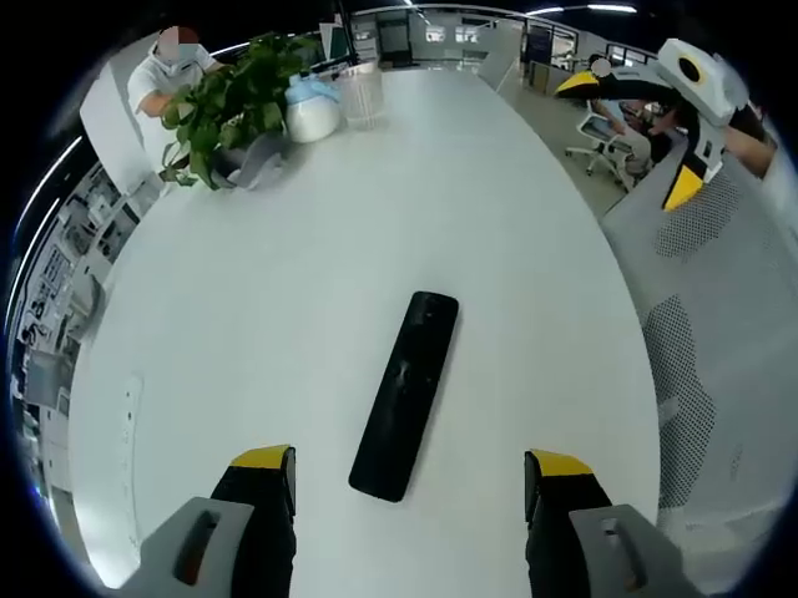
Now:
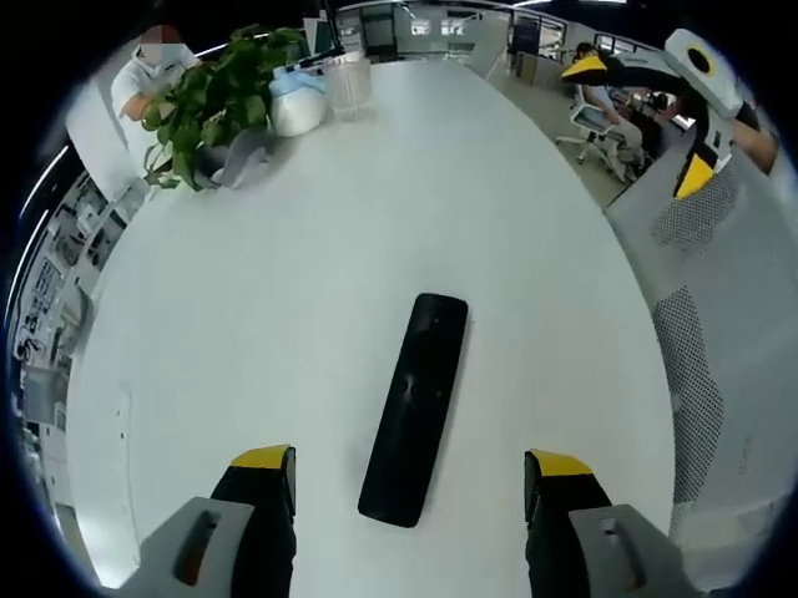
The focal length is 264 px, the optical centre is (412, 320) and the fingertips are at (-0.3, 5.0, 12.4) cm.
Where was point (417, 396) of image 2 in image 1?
[409, 380]
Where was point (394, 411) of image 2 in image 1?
[387, 397]
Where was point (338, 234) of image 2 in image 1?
[346, 237]
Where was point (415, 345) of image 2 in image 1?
[409, 336]
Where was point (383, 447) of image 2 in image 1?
[375, 432]
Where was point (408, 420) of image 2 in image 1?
[399, 404]
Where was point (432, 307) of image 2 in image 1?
[425, 303]
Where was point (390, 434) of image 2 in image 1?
[382, 422]
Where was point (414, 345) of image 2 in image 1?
[408, 336]
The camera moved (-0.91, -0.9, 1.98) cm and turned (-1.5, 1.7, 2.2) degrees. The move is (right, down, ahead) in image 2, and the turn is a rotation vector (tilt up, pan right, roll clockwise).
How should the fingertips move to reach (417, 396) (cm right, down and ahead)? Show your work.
Same point in image 1: (409, 380)
Lens distortion: small
Without the rotation = (409, 380) rotated by (1.5, -1.7, -2.2) degrees = (403, 373)
Shift in y = 373 - 396 = -23 px
Pixels from centre = 373 - 320 = 53 px
Depth = (focal length * move down - pixels from centre * move ahead) / shift = (264 * (-0.9) - 53 * 1.98) / (-23) = (-237.6 - 104.94) / (-23) = -342.54 / (-23) = 14.9 cm
Right of the camera = (x - centre x) * depth / focal length = (417 - 412) * 14.9 / 264 = 0.3 cm
Down from the camera = (y - centre y) * depth / focal length = (396 - 320) * 14.9 / 264 = 4.3 cm
Offset = (right, down, depth) - fingertips = (0.3, 4.3, 14.9) - (-0.3, 5.0, 12.4) = (0.6, -0.7, 2.5) cm
Between the fingers? no
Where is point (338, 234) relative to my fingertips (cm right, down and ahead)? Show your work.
Same point in image 1: (346, 237)
Lens distortion: small
Without the rotation = (346, 237) rotated by (1.5, -1.7, -2.2) degrees = (334, 231)
Shift in x = 334 - 338 = -4 px, too small to triangulate
Depth: about 23.5 cm
Right of the camera: about -7.0 cm
Down from the camera: about -8.2 cm
Offset = (right, down, depth) - fingertips = (-7.0, -8.2, 23.5) - (-0.3, 5.0, 12.4) = (-6.7, -13.2, 11.1) cm
Between the fingers? no
